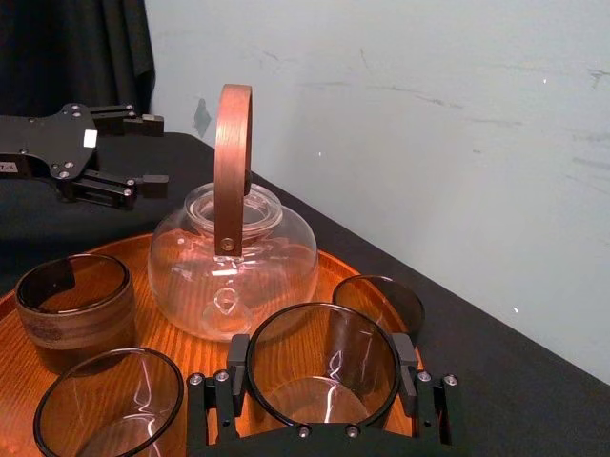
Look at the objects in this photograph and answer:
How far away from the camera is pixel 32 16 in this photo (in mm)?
740

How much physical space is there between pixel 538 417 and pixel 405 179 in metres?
0.245

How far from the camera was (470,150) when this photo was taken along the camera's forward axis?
345 millimetres

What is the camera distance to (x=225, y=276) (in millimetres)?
259

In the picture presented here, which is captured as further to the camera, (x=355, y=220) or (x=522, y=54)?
(x=355, y=220)

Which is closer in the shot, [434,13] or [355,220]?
[434,13]

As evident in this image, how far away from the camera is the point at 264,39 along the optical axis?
52.8cm

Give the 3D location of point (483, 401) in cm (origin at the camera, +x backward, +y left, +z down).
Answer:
(-27.2, -12.9, 12.2)

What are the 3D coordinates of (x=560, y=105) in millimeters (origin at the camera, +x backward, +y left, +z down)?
(-284, -194, -99)

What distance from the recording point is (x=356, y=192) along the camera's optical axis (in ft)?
1.530

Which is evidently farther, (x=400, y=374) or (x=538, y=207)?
(x=538, y=207)

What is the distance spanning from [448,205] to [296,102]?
255 mm

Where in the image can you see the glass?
(321, 357)

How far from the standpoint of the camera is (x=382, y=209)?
442mm

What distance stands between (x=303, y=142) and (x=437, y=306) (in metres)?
0.284

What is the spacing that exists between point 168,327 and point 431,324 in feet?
0.747

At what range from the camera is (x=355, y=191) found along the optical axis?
1.533 ft

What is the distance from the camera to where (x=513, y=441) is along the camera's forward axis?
0.246 metres
